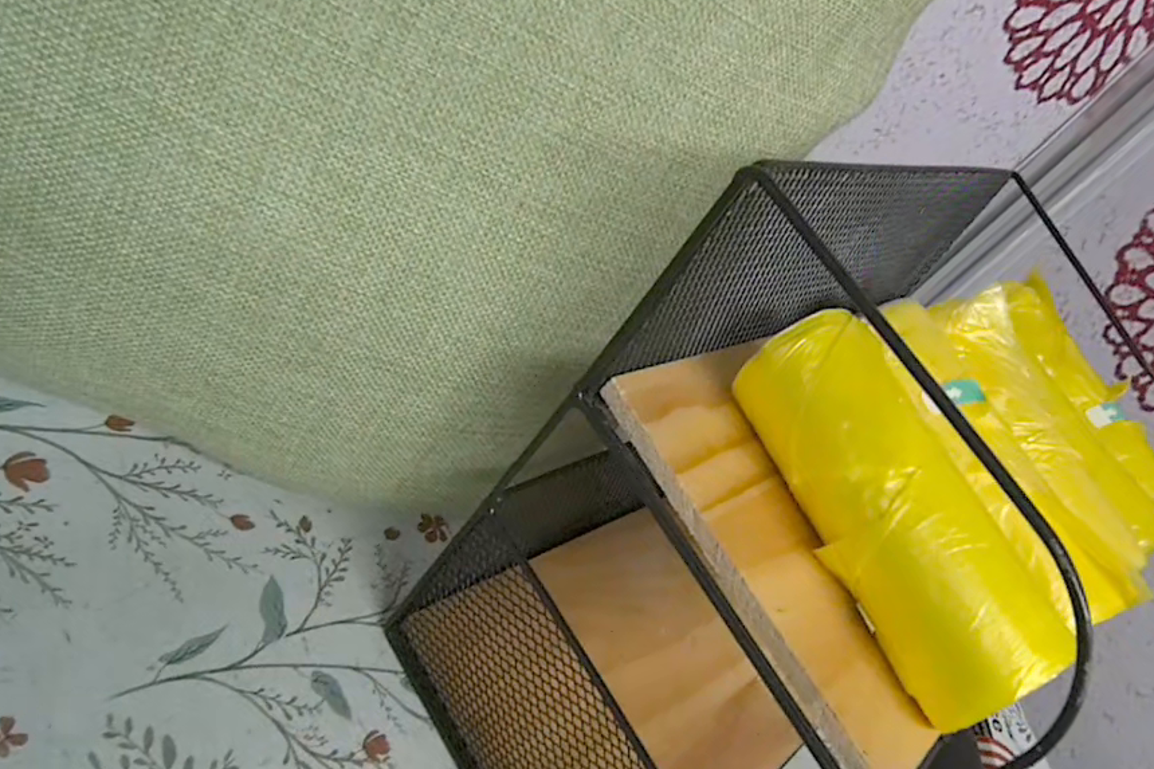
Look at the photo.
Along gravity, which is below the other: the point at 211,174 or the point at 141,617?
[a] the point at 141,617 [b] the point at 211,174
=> [a]
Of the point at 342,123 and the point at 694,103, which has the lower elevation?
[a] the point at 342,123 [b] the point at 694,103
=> [a]
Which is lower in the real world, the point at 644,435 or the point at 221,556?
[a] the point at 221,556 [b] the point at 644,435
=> [a]
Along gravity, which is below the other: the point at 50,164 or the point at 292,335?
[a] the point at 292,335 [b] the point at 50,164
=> [a]
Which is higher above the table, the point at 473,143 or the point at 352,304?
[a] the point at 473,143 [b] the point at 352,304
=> [a]
